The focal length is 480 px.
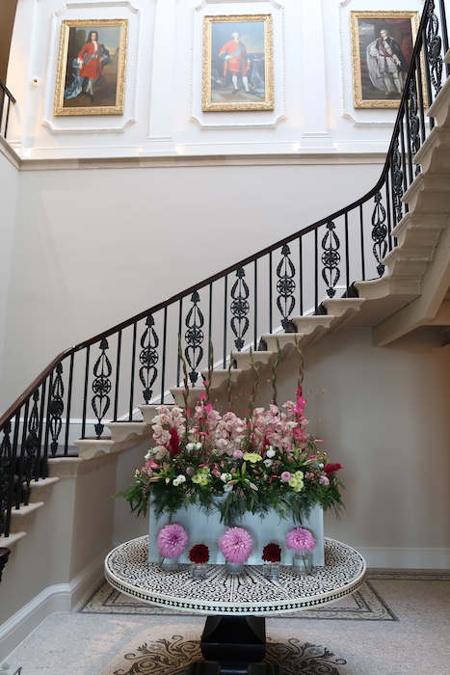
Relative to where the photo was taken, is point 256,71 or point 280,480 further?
point 256,71

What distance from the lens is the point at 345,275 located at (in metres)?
5.55

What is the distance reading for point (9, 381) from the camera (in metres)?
5.54

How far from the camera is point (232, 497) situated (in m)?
2.21

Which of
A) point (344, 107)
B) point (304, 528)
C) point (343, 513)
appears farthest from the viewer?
point (344, 107)

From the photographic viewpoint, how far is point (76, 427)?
5.25 metres

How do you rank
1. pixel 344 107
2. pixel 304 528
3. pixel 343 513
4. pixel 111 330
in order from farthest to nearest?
pixel 344 107 → pixel 343 513 → pixel 111 330 → pixel 304 528

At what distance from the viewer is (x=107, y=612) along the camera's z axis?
362 centimetres

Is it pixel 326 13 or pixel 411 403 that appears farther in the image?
pixel 326 13

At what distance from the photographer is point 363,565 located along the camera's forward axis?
2.27 m

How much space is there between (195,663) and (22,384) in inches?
154

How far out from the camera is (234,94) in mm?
6301

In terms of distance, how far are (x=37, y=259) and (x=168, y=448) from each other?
4261 millimetres

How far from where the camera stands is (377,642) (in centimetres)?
316

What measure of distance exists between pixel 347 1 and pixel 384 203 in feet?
10.6

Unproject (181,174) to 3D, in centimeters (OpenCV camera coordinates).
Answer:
(-54, -203, 594)

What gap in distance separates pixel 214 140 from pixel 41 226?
8.00 ft

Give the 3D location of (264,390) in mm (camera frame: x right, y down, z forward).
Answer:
(428, 569, 5168)

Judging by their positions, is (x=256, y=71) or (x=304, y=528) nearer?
(x=304, y=528)

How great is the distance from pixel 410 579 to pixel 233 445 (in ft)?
10.5

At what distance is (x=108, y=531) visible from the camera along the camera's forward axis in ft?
15.7

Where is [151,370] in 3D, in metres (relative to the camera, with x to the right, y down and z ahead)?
(-0.85, 0.38, 5.51)

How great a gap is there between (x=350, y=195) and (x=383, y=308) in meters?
1.98
